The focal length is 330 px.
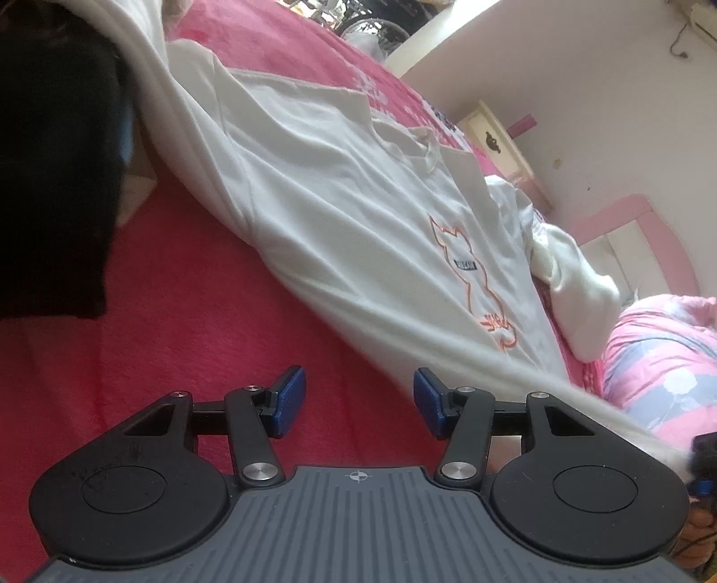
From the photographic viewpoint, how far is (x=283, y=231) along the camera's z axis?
6.79 inches

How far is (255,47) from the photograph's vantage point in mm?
263

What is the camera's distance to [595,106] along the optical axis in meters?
1.36

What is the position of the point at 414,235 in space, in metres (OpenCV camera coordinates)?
(0.048, -0.055, 0.296)

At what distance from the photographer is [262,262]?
0.19m

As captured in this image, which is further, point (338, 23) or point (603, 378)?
point (338, 23)

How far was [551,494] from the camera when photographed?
0.160ft

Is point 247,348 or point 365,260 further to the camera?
point 365,260

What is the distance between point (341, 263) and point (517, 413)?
142mm

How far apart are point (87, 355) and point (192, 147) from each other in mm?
94

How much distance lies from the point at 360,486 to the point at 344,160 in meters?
0.26

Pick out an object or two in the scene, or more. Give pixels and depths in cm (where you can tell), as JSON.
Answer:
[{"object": "red blanket", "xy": [202, 337], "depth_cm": 14.2}, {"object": "cream sweatshirt", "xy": [359, 215], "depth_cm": 25.2}, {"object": "cream nightstand", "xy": [498, 144], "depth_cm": 141.0}, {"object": "pink pillow", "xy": [663, 359]}]

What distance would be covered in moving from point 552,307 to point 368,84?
562 millimetres

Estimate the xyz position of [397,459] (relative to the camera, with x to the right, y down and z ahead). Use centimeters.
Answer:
(2.2, 9.8, 18.6)

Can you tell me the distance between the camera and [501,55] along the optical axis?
129.7 cm

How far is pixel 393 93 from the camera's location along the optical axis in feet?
1.59

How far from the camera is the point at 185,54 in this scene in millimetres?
182

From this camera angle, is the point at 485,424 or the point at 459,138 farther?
the point at 459,138
